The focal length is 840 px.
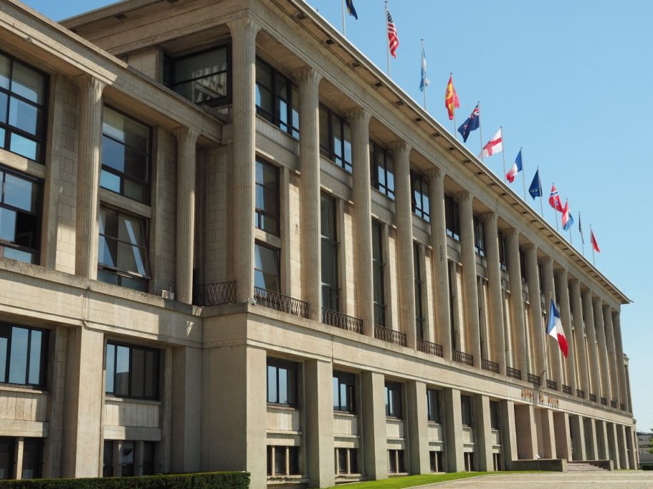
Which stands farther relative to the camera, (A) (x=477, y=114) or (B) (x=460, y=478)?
(A) (x=477, y=114)

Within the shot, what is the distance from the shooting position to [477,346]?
2098 inches

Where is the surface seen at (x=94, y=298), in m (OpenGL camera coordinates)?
(-7.40, -1.74, -26.72)

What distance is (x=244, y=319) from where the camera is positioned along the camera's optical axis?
30.7m

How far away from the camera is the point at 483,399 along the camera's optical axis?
5221 centimetres

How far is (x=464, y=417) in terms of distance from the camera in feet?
168

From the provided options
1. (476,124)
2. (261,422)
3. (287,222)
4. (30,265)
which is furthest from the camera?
(476,124)

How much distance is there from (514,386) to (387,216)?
18994mm

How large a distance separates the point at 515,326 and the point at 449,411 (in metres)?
17.9

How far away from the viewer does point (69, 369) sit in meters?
26.1

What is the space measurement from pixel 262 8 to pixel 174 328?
13987mm

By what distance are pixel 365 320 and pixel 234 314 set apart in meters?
10.7

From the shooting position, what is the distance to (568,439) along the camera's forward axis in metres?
67.7

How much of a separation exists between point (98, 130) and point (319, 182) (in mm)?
11885

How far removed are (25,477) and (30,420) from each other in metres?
1.63

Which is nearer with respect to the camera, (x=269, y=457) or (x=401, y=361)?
(x=269, y=457)

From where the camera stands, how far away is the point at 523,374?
202ft

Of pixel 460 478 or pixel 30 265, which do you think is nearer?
pixel 30 265

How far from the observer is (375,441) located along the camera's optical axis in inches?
1523

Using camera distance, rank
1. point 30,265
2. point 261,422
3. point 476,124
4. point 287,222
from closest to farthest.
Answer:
point 30,265 → point 261,422 → point 287,222 → point 476,124

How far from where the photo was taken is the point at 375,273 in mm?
44523

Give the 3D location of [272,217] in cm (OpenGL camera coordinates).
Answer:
(-232, 118, -3626)

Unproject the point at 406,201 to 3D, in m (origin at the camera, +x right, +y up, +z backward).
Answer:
(4.40, 2.38, -46.47)
